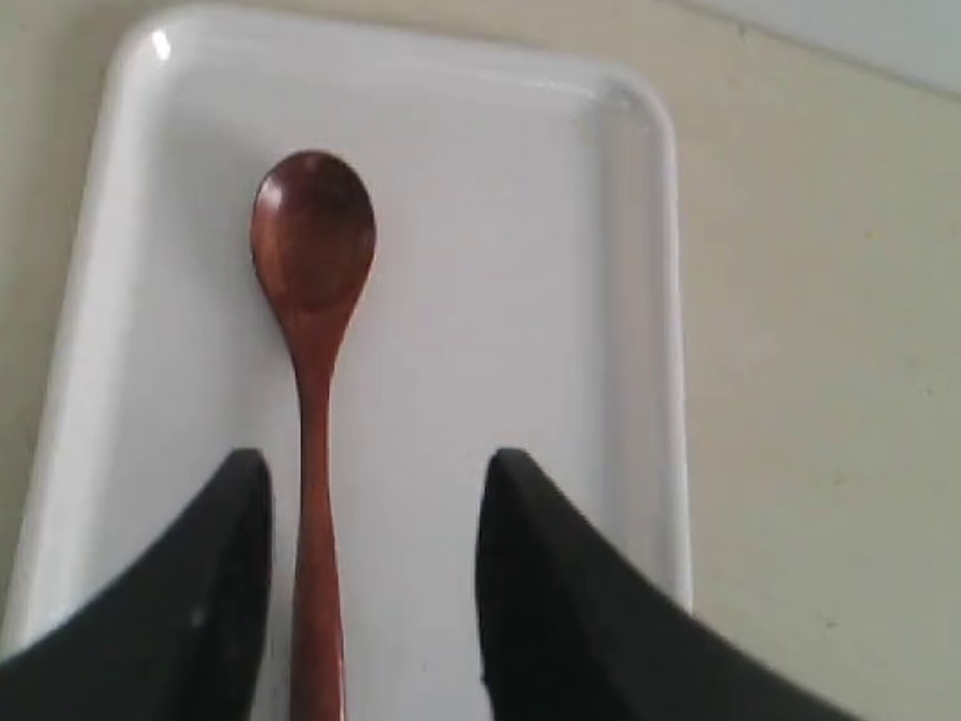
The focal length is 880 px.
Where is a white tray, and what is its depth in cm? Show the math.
Location: (518, 319)
Opposite edges: (58, 346), (683, 439)
Size in pixels = sqrt((683 - 58)^2 + (439 - 346)^2) = 632 px
Real size: about 19.5 cm
Distance from the camera = focal length * real size / size in pixels = 880 * 19.5 / 632 = 27.2 cm
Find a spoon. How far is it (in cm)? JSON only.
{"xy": [314, 224], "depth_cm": 27.9}
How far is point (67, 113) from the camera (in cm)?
29.6
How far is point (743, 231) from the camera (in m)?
0.32
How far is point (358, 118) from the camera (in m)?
0.31
